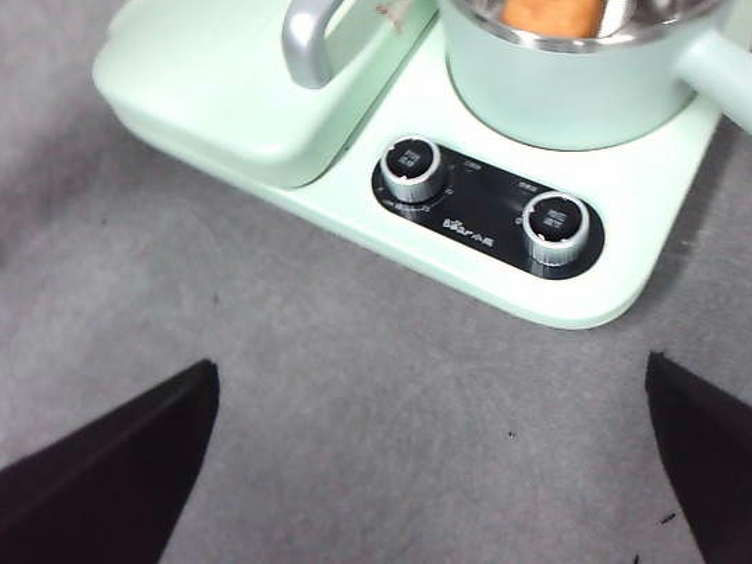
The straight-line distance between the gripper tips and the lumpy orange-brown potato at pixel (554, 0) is 0.226 m.
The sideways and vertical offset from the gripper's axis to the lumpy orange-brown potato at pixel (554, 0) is 0.057 m to the right and 0.065 m up.
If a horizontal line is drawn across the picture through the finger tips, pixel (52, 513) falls below it.
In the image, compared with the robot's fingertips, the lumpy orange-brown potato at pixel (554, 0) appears higher.
